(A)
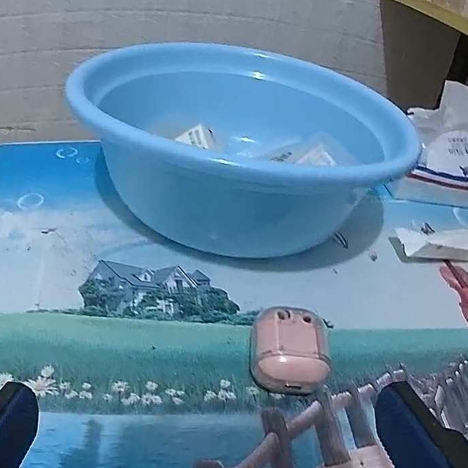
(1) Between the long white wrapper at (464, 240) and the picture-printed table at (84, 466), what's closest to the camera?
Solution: The picture-printed table.
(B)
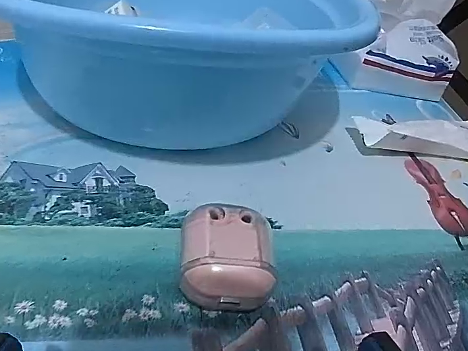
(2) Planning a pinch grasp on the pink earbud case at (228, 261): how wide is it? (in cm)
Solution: 3.7 cm.
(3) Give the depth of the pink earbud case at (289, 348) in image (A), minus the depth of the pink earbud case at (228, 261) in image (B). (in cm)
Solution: 4.0 cm.
